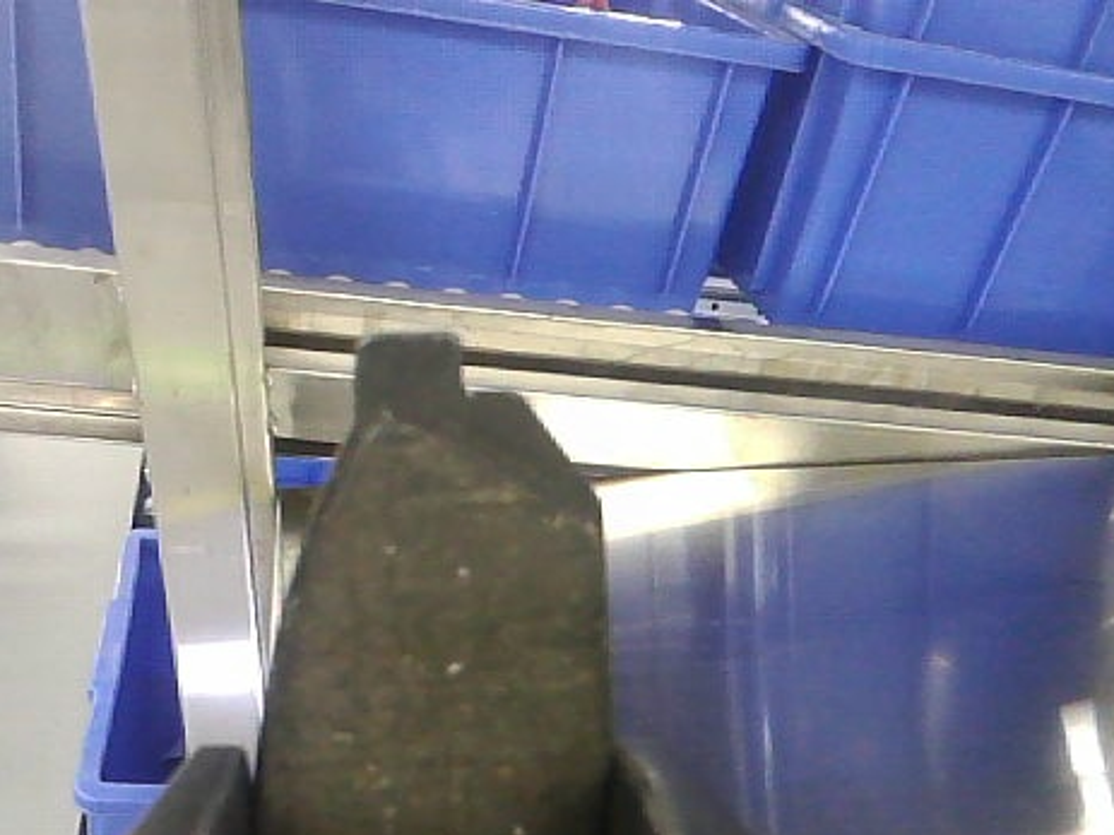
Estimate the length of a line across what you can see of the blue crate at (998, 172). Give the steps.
True span: about 16.6 cm
Opposite edges: (966, 336), (1021, 60)
Span in pixels = sqrt((1021 - 966)^2 + (336 - 60)^2) = 281 px
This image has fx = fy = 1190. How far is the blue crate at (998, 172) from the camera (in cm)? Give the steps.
Depth = focal length * true span / span in pixels = 1190 * 16.6 / 281 = 70.3 cm
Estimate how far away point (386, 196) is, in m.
0.704
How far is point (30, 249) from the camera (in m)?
0.622
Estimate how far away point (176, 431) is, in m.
0.604
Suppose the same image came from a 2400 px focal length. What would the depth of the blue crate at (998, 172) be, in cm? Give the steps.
Depth = focal length * true span / span in pixels = 2400 * 16.6 / 281 = 141.8 cm
